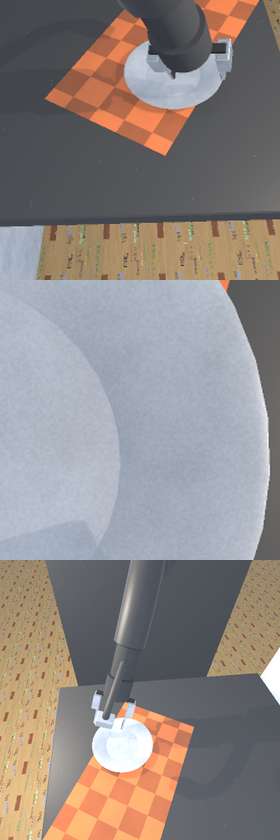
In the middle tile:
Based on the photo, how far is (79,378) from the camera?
0.129m

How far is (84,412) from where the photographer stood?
0.130 m

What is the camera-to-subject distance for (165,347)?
12.3cm

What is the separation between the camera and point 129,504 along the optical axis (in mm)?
132

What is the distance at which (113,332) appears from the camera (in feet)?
0.406
